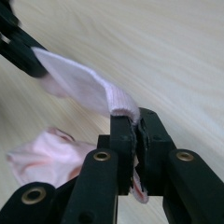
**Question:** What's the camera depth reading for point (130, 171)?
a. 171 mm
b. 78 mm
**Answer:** b.

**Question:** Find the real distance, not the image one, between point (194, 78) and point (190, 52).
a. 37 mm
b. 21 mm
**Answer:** a.

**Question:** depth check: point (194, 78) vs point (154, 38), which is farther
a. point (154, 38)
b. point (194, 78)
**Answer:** a.

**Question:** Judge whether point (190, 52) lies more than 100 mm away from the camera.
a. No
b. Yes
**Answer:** b.

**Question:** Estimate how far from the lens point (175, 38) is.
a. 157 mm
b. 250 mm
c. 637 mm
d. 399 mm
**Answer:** b.

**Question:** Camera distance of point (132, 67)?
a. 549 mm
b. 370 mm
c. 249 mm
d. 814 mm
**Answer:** c.

